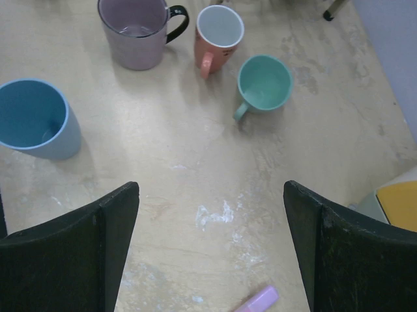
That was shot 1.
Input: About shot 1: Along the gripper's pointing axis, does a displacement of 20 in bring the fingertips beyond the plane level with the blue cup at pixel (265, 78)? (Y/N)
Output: Y.
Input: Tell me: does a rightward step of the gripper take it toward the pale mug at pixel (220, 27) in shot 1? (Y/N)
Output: Y.
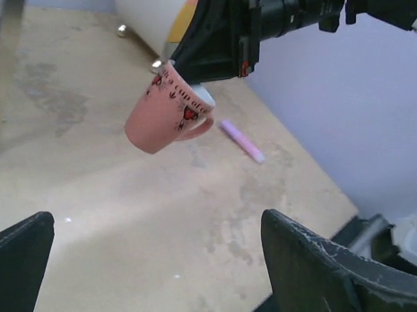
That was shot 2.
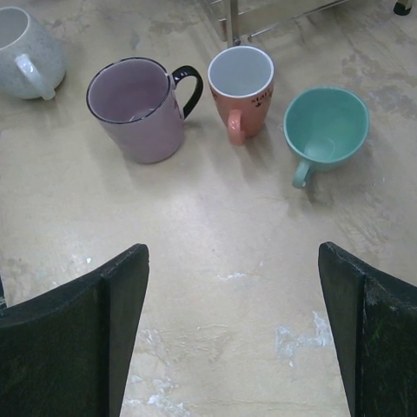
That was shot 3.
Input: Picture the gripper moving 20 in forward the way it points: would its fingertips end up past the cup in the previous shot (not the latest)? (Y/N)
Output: Y.
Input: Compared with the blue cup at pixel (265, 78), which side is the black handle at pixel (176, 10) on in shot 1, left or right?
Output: Left.
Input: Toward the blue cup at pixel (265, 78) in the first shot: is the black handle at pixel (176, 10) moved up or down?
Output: Down.
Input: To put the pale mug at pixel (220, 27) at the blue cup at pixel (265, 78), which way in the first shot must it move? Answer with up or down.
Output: Down.
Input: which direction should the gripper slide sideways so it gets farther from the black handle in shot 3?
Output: Right.
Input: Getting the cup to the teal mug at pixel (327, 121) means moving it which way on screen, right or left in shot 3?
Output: Right.
